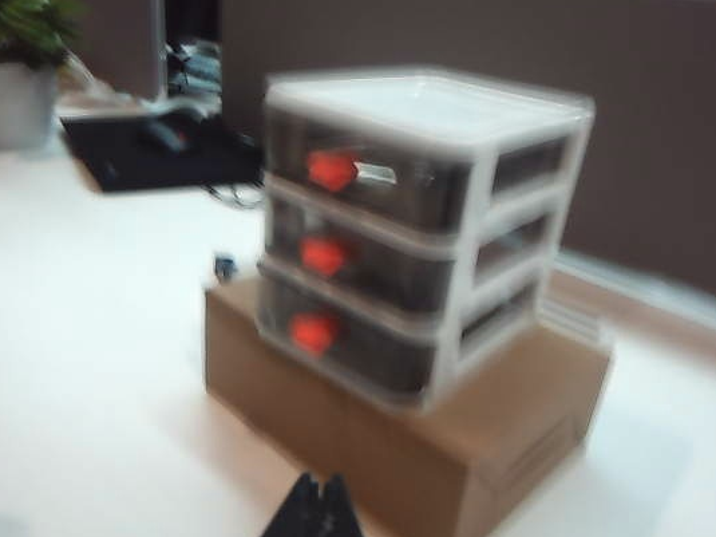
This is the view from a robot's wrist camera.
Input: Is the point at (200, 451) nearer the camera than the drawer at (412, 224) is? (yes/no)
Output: No.
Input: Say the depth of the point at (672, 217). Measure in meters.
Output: 0.647
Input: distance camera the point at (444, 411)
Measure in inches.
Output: 13.2
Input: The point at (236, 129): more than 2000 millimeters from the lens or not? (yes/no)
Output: No.
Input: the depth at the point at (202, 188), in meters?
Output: 0.877
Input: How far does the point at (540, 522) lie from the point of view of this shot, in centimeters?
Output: 38.7
